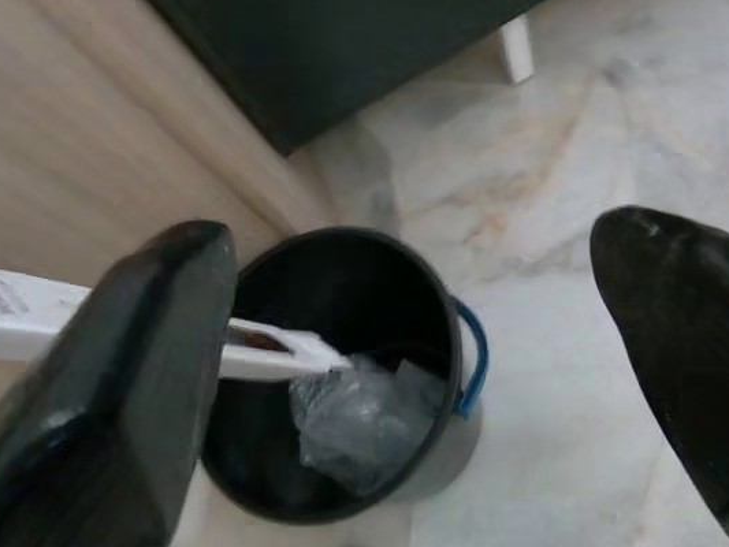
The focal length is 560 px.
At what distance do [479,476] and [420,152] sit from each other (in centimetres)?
53.2

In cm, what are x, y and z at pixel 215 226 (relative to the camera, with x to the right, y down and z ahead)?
(-2.5, -0.8, 9.2)

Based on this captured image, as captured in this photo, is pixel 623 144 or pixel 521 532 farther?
pixel 623 144

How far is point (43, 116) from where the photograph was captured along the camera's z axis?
0.41 meters

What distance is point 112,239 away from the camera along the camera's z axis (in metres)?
0.53

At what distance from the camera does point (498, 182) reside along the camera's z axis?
34.75 inches

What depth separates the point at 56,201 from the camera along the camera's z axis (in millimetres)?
469

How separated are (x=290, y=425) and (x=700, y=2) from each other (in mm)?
908

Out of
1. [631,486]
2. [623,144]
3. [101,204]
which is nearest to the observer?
[101,204]

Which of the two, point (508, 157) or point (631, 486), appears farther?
point (508, 157)

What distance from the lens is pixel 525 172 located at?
87.1cm

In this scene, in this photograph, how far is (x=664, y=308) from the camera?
0.08m

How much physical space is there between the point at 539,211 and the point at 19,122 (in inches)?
26.61

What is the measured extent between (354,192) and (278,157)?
0.30 m

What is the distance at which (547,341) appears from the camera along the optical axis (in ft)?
2.49

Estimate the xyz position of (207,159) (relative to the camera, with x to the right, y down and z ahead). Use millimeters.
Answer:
(-147, -107, 517)

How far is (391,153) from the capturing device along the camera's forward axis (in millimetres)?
983

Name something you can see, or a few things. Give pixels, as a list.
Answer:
- crumpled clear plastic wrapper (357, 413)
